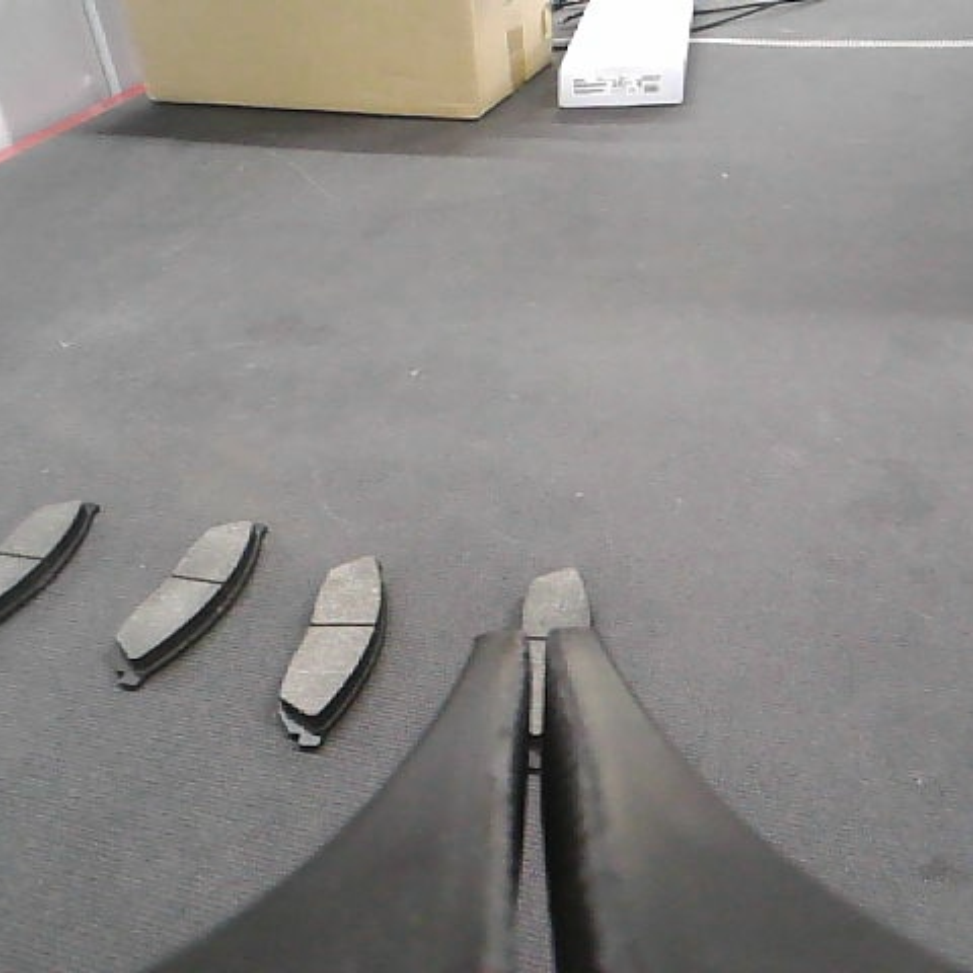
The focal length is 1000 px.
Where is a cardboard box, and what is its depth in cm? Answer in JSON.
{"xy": [446, 59], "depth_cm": 110.9}
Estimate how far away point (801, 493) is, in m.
0.55
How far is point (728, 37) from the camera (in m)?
1.35
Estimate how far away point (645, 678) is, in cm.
45.2
